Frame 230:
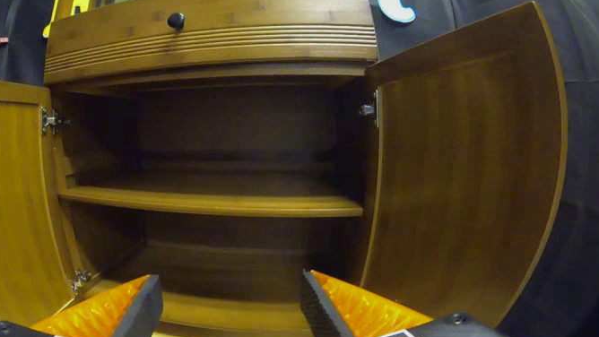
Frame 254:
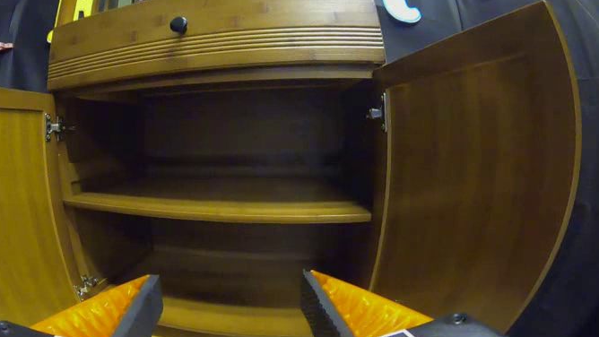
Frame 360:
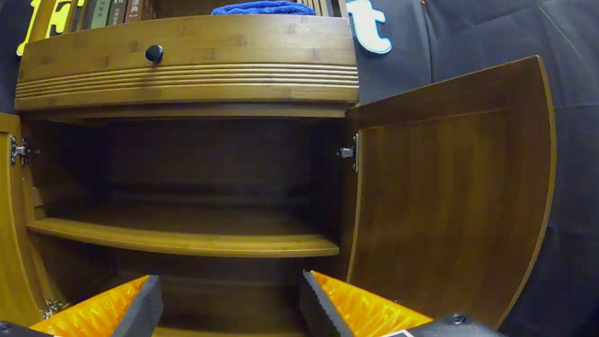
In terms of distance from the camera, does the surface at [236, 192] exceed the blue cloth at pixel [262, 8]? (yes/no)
Yes
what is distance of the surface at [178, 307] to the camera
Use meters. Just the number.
0.639
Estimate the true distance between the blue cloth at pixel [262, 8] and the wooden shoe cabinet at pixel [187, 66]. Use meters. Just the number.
0.221
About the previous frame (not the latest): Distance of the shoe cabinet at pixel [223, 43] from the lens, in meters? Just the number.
0.351
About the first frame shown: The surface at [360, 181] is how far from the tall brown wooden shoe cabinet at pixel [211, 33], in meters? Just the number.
0.353
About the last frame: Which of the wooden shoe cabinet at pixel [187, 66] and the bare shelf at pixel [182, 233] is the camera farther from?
bare shelf
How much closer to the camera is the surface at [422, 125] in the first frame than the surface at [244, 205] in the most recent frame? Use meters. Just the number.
0.460
